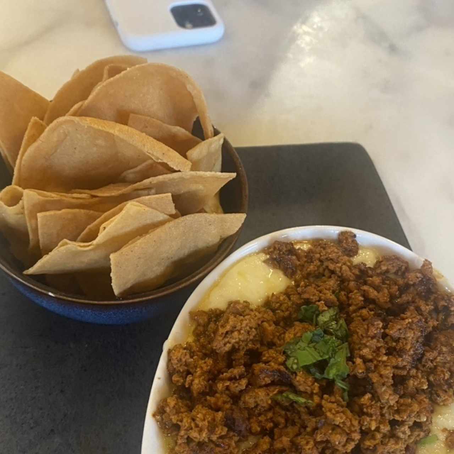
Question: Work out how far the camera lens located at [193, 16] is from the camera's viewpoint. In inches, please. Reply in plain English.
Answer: Seen from the camera, the camera lens located at [193, 16] lies at a depth of 24 inches.

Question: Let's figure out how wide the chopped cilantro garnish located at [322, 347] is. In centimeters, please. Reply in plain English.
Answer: The width across the chopped cilantro garnish located at [322, 347] works out to 3 centimeters.

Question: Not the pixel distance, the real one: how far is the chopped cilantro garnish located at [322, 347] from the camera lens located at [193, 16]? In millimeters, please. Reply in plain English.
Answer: As the crow flies, the chopped cilantro garnish located at [322, 347] to the camera lens located at [193, 16] is 325 millimeters.

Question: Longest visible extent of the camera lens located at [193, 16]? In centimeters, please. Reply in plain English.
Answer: At its longest, the camera lens located at [193, 16] measures roughly 3 centimeters.

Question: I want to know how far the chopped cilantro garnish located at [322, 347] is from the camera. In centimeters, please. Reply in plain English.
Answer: From the viewpoint of this photo, the chopped cilantro garnish located at [322, 347] is 39 centimeters away.

